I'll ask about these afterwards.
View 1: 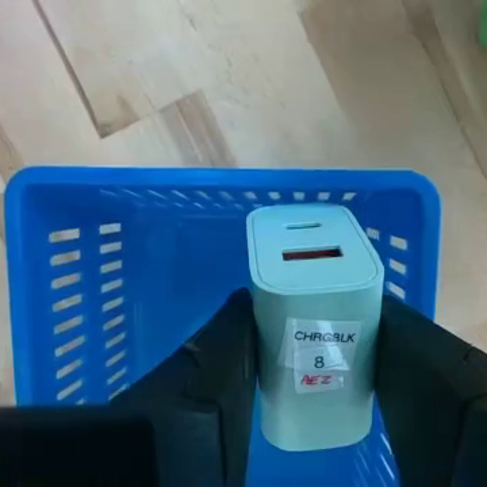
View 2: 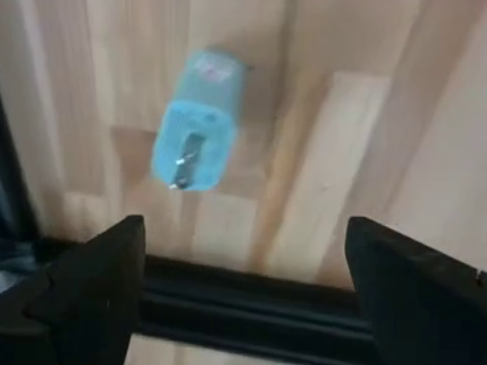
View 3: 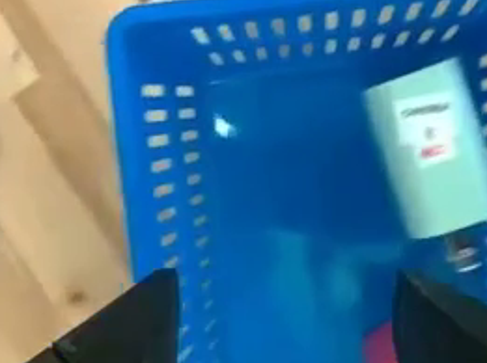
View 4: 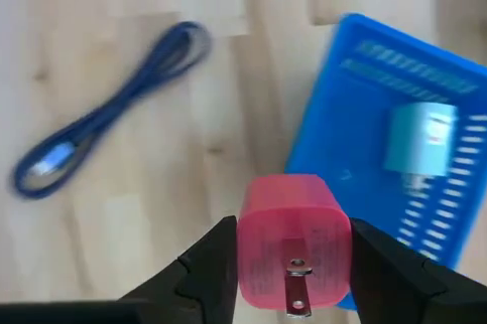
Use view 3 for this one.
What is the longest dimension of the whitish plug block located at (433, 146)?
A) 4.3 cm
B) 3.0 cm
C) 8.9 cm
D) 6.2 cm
A
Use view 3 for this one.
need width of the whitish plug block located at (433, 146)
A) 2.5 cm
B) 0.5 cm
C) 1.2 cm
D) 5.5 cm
A
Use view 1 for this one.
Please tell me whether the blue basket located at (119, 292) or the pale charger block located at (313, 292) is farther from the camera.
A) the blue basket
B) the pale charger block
A
